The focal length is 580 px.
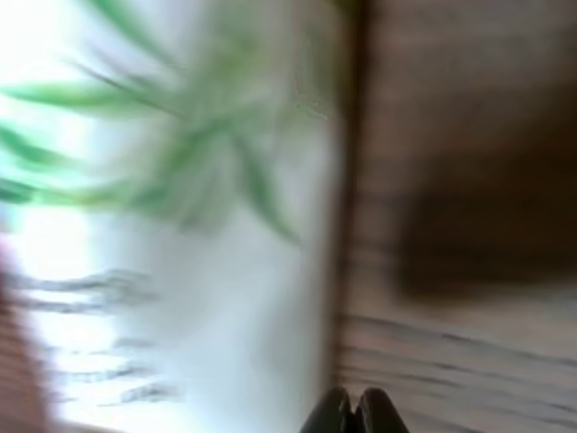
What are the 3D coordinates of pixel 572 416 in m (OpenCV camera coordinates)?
(0.051, 0.036, 0.099)

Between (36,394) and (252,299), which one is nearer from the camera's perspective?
(252,299)

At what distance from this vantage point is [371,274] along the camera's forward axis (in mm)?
106

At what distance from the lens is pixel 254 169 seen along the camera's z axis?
0.316 feet

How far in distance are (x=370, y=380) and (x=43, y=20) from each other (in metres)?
0.087

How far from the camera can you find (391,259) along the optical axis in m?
0.102

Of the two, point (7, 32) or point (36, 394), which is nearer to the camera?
point (7, 32)

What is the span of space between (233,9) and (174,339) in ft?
0.203

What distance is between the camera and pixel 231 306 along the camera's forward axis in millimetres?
108

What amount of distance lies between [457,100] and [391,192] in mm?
20

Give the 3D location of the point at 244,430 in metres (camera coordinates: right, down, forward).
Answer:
(-0.009, 0.044, 0.120)

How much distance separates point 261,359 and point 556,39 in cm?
7.6

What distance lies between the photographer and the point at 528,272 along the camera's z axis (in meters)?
0.091

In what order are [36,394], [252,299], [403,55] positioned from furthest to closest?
[36,394]
[252,299]
[403,55]

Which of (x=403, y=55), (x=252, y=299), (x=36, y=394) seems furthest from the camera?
(x=36, y=394)

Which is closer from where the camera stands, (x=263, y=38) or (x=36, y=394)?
(x=263, y=38)

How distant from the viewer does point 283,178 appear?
0.097m

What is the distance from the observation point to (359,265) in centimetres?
10.6

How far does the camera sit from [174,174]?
98 mm

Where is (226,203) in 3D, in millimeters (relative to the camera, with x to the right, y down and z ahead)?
(-10, -2, 100)

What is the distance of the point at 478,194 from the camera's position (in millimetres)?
89

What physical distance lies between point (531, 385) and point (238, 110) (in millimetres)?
70

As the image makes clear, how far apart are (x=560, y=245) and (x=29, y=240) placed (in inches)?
3.54
